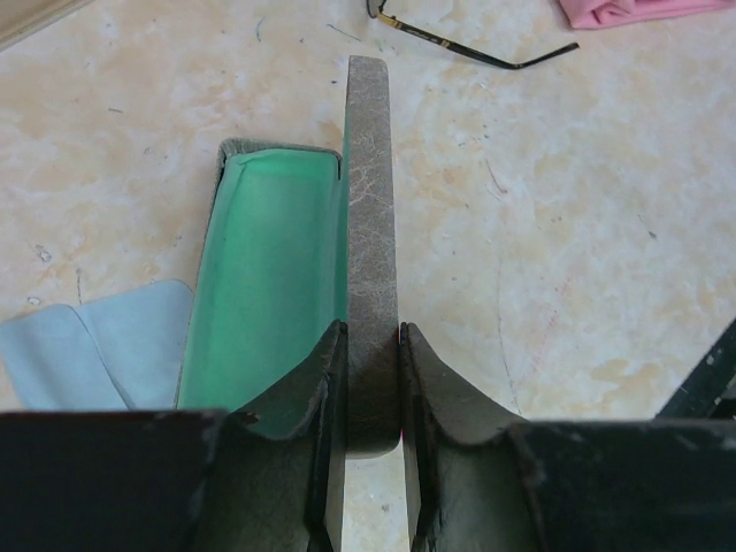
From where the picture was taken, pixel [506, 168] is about 0.307 m away.
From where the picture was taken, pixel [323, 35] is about 0.298 m away.
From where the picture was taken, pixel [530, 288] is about 0.293 m away.
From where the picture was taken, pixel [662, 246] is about 0.322 m away.
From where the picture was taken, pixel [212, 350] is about 0.222 m away.
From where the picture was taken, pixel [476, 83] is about 0.316 m away.
